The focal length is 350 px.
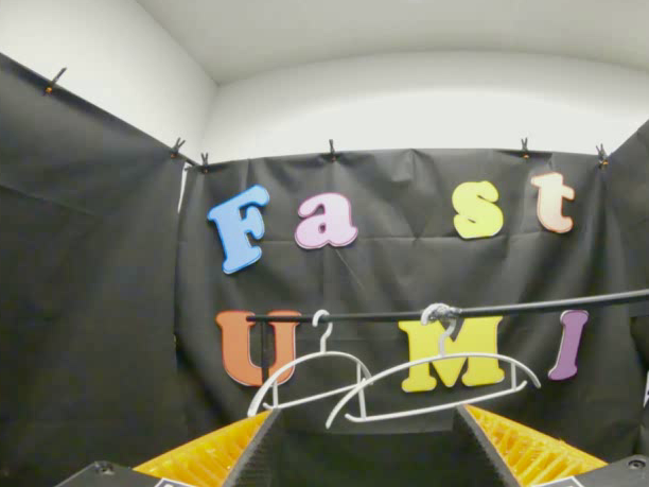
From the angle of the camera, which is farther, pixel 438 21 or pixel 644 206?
pixel 438 21

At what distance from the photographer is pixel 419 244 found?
1.03 metres

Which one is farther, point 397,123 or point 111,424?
point 397,123

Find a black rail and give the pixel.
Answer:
(538,307)

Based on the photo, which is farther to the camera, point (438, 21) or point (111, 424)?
point (438, 21)

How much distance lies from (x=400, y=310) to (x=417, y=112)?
4.296ft

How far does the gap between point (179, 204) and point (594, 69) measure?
227.9 cm

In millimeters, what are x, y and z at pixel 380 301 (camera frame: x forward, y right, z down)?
(1001, 167, 200)

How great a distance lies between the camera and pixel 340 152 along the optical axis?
1.20m

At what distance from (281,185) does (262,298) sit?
451mm

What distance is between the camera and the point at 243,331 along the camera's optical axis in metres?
1.04

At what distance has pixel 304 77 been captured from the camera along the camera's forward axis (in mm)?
1933

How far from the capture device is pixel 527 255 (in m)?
0.95

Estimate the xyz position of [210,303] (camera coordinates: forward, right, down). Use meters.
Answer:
(1.090, -0.390, 0.223)

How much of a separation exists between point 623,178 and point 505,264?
57.4 cm

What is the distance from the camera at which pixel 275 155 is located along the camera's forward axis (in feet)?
4.26

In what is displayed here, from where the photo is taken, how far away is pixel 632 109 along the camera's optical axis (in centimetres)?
111.2

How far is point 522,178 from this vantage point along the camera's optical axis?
1051mm
